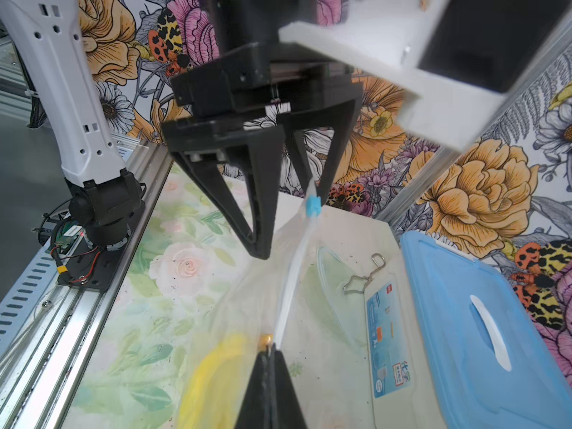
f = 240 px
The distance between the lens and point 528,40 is 0.077 m.
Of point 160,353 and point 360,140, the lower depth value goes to point 160,353.
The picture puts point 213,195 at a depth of 0.147 m.
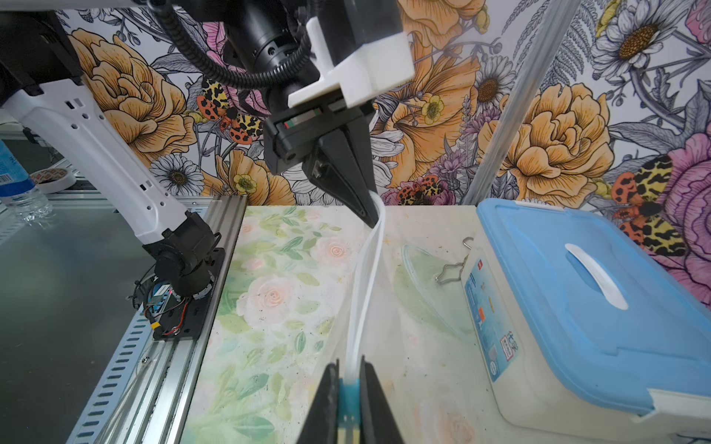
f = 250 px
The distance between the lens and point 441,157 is 0.715 m.
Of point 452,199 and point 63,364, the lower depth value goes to point 63,364.
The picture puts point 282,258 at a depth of 0.559 m.
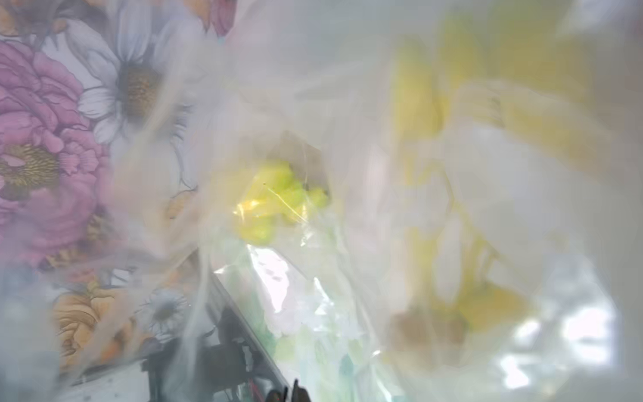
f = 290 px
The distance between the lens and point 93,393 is 0.299 m.
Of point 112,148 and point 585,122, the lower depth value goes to point 585,122.
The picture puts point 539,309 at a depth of 0.188 m.
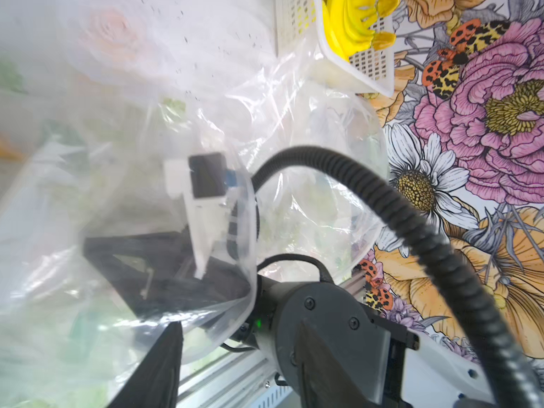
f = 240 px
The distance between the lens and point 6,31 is 0.164 m.
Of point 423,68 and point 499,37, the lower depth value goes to point 499,37.
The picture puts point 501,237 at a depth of 0.573 m.
